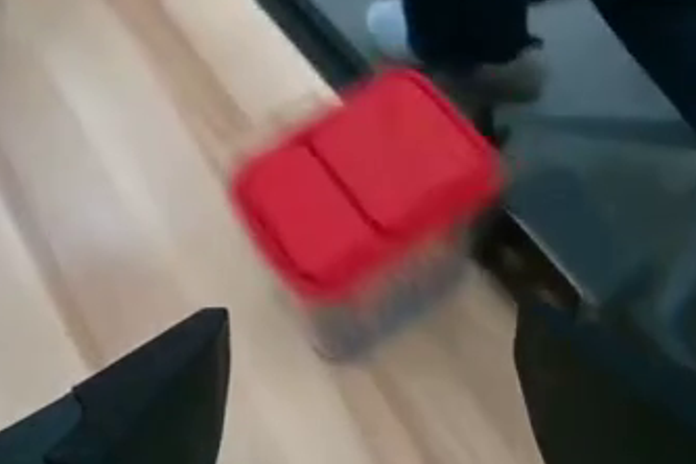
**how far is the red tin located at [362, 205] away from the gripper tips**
0.070 metres

